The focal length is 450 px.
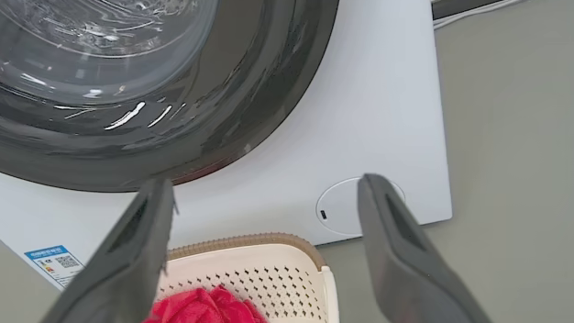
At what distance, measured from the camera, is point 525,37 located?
2.807 ft

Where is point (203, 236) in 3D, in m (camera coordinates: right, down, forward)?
(-0.109, 0.097, 0.586)

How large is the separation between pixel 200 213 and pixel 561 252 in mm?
427

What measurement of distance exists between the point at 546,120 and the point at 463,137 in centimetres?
11.6

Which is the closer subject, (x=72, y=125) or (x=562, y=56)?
(x=72, y=125)

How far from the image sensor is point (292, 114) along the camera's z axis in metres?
0.483

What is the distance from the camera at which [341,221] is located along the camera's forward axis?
0.601 meters

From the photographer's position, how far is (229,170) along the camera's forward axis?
52.4 cm

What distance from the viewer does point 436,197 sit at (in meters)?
0.576

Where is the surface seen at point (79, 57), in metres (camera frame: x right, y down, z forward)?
(-0.211, -0.106, 0.444)

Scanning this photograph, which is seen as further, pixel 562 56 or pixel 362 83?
pixel 562 56

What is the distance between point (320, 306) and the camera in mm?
543

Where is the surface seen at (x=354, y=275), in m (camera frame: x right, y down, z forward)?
(0.087, 0.149, 0.603)

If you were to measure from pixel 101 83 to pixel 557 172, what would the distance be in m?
0.580

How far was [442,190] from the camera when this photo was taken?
22.26 inches

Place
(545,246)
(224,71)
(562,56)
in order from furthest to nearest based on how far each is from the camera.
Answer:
(562,56) > (545,246) > (224,71)

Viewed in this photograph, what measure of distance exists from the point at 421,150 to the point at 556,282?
20.6 centimetres

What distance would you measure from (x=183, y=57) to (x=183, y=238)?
0.838 feet

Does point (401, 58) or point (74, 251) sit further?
point (74, 251)

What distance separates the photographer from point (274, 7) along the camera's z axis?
0.383m

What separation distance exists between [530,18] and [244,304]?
0.771m

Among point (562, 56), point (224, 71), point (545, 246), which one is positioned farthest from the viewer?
point (562, 56)

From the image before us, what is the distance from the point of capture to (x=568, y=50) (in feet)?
2.582
